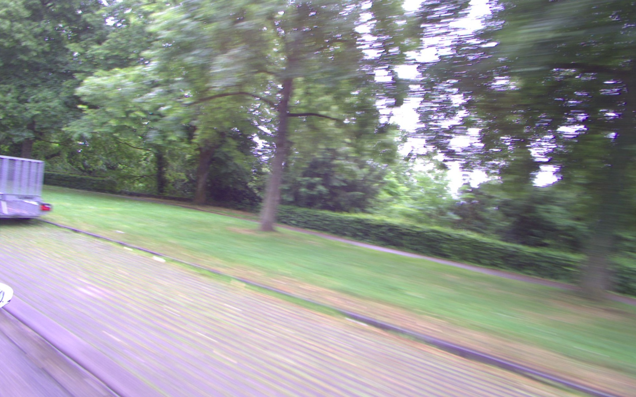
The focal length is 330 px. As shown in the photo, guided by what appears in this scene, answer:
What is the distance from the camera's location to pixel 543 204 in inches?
548

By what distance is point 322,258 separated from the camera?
7.23m

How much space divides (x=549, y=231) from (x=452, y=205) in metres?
5.00

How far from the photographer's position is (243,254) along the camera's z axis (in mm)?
6936

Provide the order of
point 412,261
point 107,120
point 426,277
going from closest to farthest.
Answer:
point 426,277 < point 412,261 < point 107,120

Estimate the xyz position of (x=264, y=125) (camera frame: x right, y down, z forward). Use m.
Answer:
(-2.27, -3.26, 13.51)

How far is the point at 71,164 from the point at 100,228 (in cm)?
4504

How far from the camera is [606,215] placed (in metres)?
6.16

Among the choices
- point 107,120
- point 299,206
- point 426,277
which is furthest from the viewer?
point 299,206

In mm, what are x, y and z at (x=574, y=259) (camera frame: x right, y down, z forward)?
(9438, 1852, 12113)

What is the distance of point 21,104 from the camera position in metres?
16.0

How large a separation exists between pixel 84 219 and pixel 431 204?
14.2 m

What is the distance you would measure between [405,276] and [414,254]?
8.68m

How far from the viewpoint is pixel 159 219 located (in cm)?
1082

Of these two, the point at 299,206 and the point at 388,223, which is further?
the point at 299,206

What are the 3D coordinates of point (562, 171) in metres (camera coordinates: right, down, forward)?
(7.05, -1.01, 9.48)

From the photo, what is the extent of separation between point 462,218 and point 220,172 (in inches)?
785

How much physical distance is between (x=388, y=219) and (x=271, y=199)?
7.70 meters

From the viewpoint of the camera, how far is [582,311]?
5.55 m

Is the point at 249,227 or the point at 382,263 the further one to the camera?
the point at 249,227

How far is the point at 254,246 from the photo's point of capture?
807 cm

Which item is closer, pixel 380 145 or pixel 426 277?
pixel 426 277

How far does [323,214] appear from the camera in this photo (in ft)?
58.6
